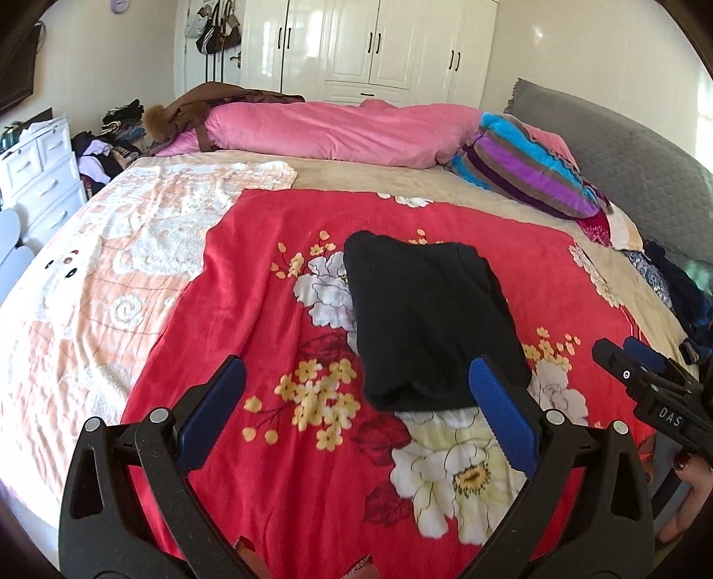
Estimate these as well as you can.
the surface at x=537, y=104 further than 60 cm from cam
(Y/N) Y
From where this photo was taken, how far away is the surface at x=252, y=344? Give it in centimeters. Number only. 28
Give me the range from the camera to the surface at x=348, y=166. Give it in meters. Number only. 0.76
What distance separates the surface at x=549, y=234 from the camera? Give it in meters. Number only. 0.59
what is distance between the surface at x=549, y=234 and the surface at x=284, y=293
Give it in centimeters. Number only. 67
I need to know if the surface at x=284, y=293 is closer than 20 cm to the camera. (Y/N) N
